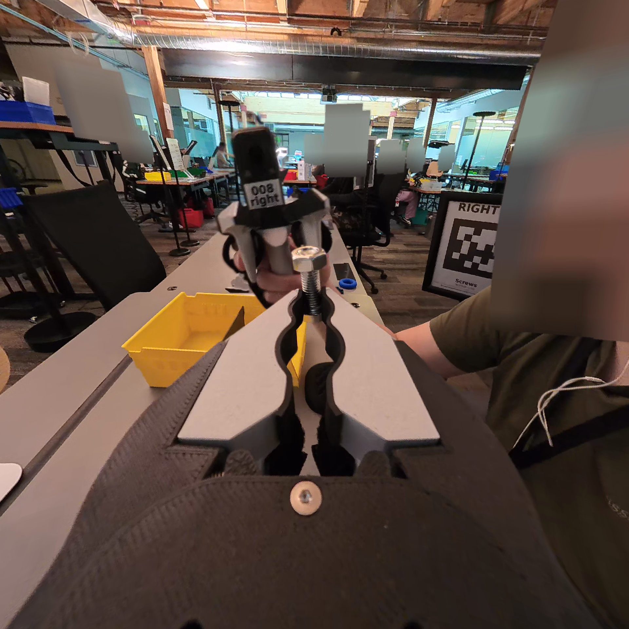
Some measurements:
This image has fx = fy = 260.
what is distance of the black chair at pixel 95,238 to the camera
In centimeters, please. Approximately 90.9 centimeters.
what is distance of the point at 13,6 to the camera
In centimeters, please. Approximately 402.4 centimeters.
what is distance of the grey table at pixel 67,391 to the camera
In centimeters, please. Approximately 48.1 centimeters.
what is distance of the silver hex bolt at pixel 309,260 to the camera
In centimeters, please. Approximately 12.5 centimeters.
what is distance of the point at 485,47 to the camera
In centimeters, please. Approximately 445.2 centimeters.
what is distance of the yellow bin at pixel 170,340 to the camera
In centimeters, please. Approximately 56.2 centimeters.
